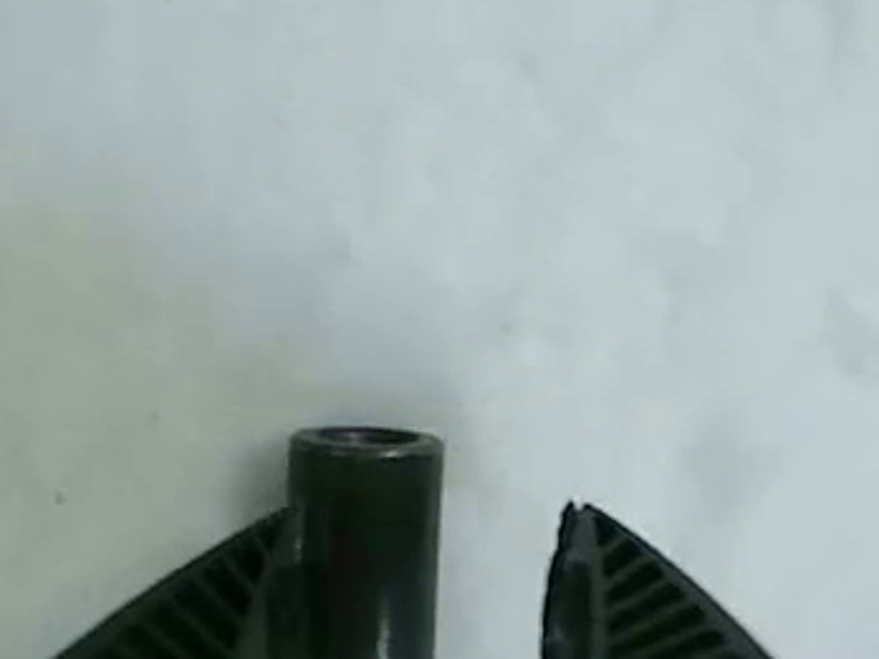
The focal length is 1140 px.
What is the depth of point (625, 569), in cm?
11.4
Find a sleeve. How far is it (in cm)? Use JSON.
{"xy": [364, 607], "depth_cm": 11.8}
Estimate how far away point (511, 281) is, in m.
0.138
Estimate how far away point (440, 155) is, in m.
0.134
